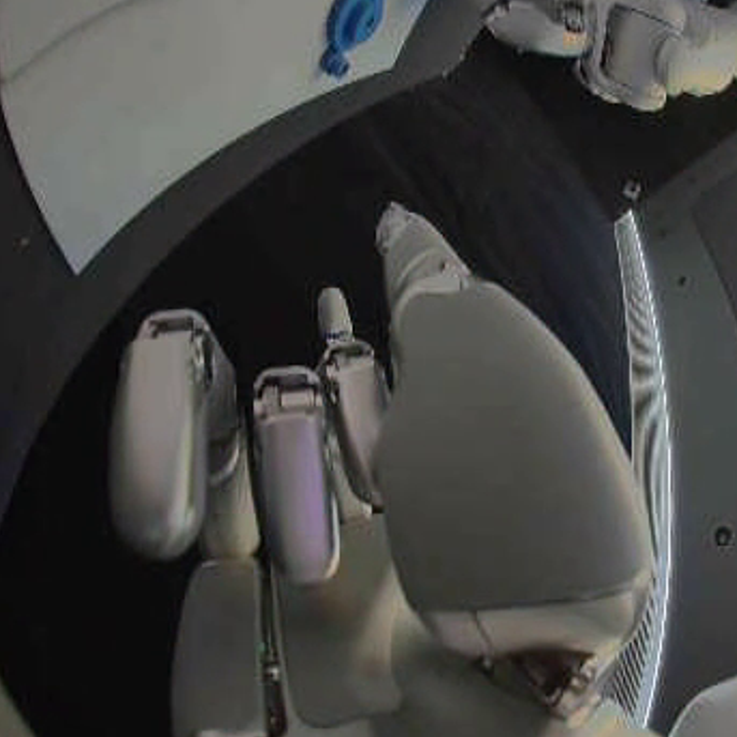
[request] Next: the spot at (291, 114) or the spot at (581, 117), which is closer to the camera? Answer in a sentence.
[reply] Weighing the spot at (291, 114) against the spot at (581, 117) for camera distance, the nearer is the spot at (291, 114).
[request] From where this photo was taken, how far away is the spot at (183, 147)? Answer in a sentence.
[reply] The camera sees the spot at (183, 147) at a depth of 5.9 in.
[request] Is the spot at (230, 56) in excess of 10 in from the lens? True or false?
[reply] false
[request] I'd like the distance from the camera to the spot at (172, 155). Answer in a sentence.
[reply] The spot at (172, 155) appears at a camera distance of 5.8 in.
